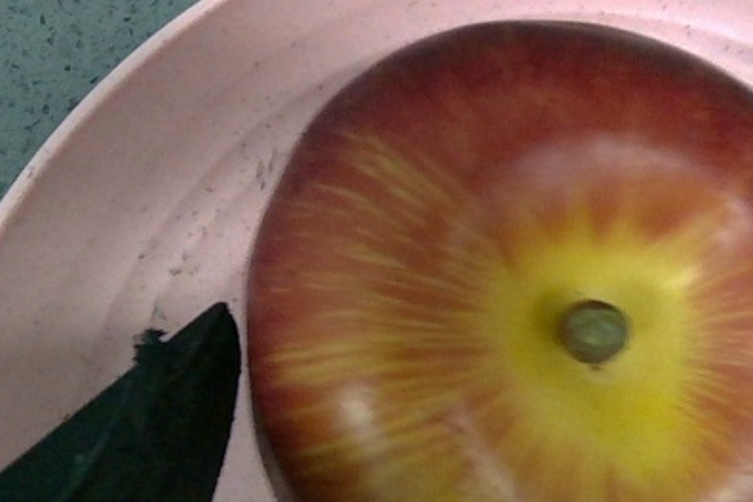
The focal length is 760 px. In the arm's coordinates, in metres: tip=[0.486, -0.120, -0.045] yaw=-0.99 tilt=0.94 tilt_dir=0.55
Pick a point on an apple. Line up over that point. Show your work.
Apple: at (575, 335)
Where the gripper would land: (536, 331)
Gap right in the image ≈ -0.001 m
Gap up in the image ≈ -0.007 m
Image right, in the arm's axes = (cos(yaw), sin(yaw)) = (cos(-0.99), sin(-0.99)) = (0.549, -0.836)
Image up, in the arm's axes = (-sin(yaw), cos(yaw)) = (0.836, 0.549)
Move = gap right × image right + gap up × image up = -0.001 × (0.549, -0.836) + (-0.007) × (0.836, 0.549) = (-0.006, -0.003) m
Target = tip + move = (0.486, -0.120) + (-0.006, -0.003) = (0.480, -0.123) m
Distance to move = √((-0.006)² + (-0.003)²) = 0.007 m
Lined up before the move (within 0.02 m)? 0.007 < 0.02, so yes
